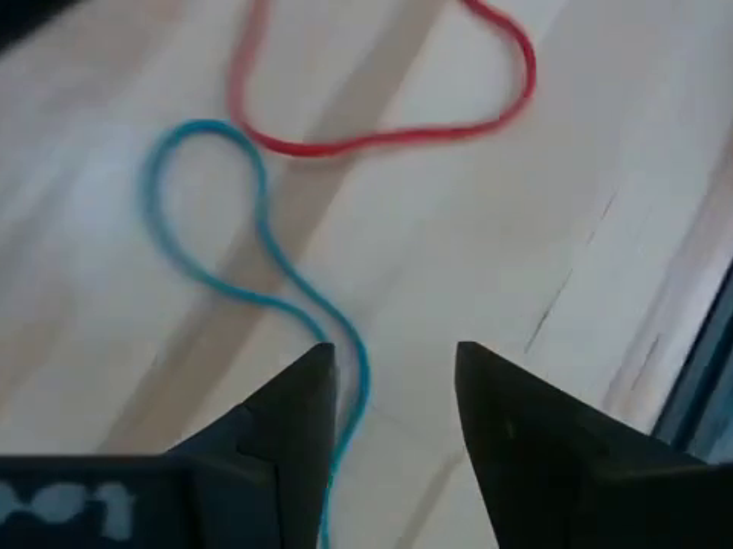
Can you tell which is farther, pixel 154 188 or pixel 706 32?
pixel 706 32

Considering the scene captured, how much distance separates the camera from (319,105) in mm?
139

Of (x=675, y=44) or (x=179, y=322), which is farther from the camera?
(x=675, y=44)

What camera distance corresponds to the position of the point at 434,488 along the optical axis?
0.468 ft

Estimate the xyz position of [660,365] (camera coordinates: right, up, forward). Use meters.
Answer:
(0.096, -0.030, 0.163)

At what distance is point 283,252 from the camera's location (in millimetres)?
135

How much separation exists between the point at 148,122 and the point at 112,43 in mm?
22

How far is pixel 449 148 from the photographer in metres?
0.148

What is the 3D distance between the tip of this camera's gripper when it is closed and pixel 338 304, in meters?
0.035

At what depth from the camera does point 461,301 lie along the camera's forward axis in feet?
0.482

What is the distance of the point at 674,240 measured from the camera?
6.53 inches

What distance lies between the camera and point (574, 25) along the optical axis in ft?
0.524

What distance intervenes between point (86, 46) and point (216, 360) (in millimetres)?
88

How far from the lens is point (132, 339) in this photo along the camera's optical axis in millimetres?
125

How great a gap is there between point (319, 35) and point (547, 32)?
73mm

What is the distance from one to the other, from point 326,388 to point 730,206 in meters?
0.164

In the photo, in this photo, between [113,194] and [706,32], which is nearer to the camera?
[113,194]

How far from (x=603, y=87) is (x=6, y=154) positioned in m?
0.174

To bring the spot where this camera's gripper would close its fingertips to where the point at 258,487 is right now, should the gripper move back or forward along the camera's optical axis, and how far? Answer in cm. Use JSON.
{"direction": "back", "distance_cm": 6.2}

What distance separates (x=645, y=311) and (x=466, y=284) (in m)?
0.064

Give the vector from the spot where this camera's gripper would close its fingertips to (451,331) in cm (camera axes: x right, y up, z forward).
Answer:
(1.7, 0.3, 3.6)

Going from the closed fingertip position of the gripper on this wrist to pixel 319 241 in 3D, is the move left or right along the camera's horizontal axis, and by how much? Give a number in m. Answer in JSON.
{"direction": "left", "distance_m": 0.021}

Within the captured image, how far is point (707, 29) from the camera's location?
172 mm

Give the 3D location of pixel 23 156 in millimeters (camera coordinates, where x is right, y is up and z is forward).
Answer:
(-85, 29, 120)

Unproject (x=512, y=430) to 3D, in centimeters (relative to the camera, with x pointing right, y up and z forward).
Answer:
(2.3, -2.5, 7.8)
